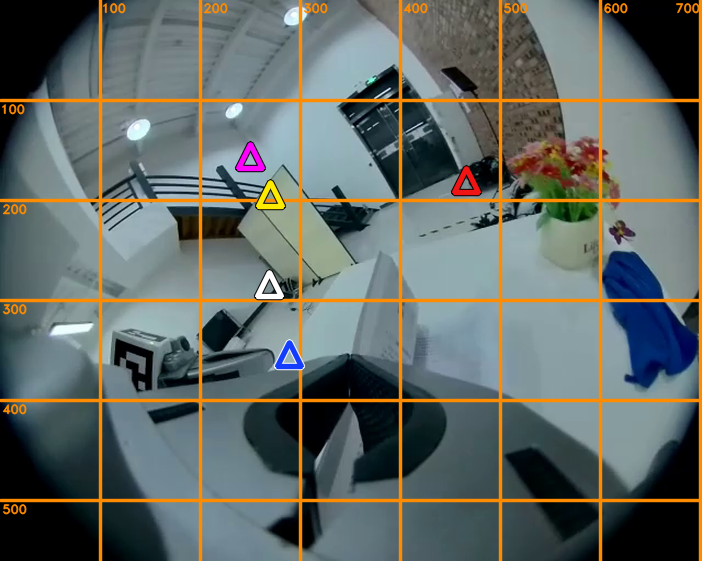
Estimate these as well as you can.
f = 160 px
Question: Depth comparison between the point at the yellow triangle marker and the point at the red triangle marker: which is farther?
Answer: The point at the red triangle marker.

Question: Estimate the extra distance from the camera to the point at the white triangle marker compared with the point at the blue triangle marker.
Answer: Around 3.99 metres.

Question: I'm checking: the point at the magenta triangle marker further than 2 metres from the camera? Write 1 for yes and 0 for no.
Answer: 1

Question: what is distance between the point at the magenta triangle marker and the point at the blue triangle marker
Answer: Around 6.64 metres.

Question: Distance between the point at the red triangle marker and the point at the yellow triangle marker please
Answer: Around 3.82 metres.

